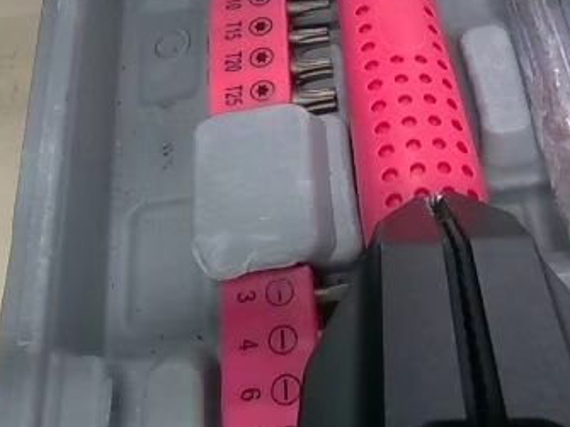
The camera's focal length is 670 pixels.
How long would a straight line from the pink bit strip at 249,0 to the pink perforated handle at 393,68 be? roughly 35 mm
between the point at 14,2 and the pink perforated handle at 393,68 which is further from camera the point at 14,2
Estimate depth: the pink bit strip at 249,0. roughly 138 mm
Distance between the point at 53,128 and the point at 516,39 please roughly 91 mm
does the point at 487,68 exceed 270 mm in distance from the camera no
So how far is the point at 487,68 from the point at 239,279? roughly 62 mm
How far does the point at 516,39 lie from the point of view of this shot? roughly 128 mm
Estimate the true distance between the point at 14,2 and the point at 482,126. roughly 118 mm
